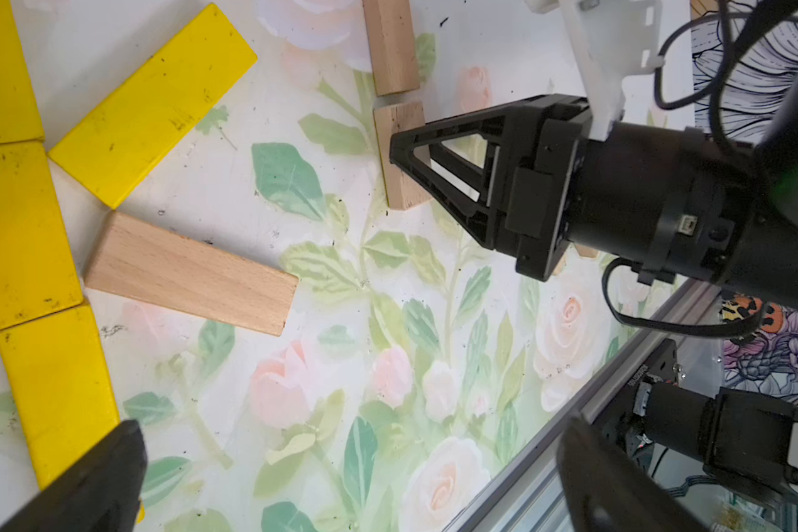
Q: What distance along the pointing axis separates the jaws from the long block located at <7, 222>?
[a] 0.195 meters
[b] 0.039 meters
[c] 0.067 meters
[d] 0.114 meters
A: c
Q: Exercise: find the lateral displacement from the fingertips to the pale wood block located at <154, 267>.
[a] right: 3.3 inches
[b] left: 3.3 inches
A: b
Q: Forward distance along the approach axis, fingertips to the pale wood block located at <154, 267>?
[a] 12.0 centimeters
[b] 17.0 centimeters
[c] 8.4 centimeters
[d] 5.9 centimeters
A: c
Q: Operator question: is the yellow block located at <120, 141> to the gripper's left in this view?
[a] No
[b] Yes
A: b
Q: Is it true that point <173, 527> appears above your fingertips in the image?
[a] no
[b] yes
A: a
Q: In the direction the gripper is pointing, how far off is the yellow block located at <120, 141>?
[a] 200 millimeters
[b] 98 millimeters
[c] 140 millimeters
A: b
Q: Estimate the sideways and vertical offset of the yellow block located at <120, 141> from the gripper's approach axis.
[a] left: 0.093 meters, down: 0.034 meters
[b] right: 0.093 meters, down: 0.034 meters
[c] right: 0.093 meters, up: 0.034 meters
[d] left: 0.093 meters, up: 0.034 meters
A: d
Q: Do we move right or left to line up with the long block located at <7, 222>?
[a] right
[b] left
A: b
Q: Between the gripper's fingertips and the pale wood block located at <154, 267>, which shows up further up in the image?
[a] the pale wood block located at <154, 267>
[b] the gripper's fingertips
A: a
